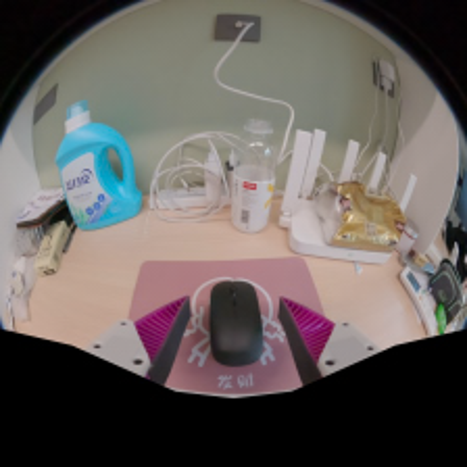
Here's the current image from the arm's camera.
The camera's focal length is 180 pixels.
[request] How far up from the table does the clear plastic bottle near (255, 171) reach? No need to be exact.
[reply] Approx. 18 centimetres.
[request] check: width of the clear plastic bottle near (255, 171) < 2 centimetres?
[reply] No.
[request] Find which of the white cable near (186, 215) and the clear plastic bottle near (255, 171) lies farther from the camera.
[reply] The white cable.
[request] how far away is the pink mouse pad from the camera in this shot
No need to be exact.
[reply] Approx. 24 centimetres.
